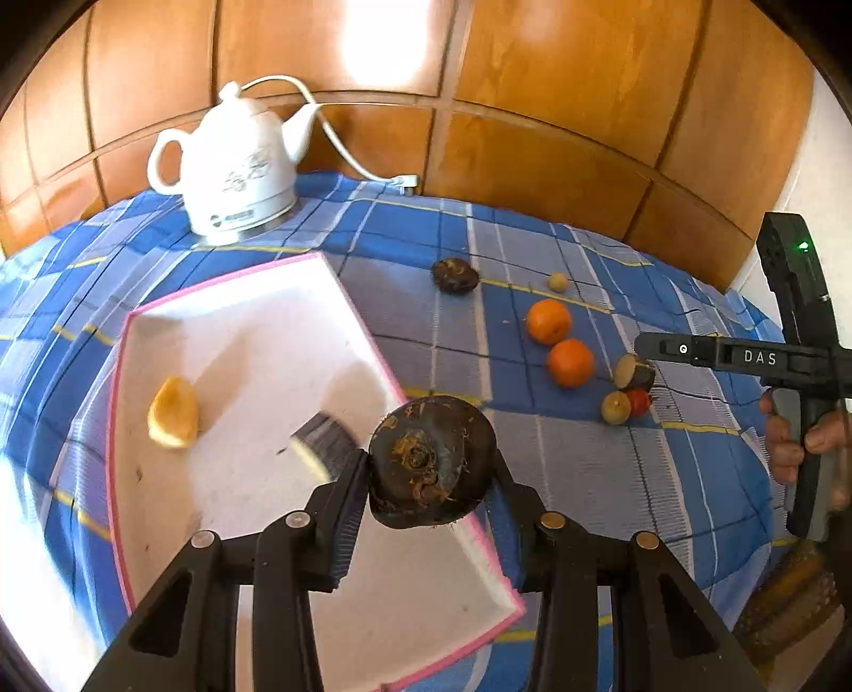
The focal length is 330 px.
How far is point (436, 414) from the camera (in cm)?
10.6
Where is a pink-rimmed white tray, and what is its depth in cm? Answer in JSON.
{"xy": [273, 344], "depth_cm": 22.4}
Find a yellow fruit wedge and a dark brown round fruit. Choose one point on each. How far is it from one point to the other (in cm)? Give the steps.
Yellow fruit wedge: pixel (173, 414), depth ≈ 14.8 cm
Dark brown round fruit: pixel (433, 450), depth ≈ 10.0 cm
Difference across the image ≈ 14.8 cm
Depth difference = 14.8 - 10.0 = 4.8 cm
Distance = √(difference across the image² + depth difference²) = √(14.8² + 4.8²) = 15.6 cm
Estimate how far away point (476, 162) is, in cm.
43.0
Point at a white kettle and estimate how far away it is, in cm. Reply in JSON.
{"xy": [240, 157], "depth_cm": 25.2}
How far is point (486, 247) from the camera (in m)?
0.372
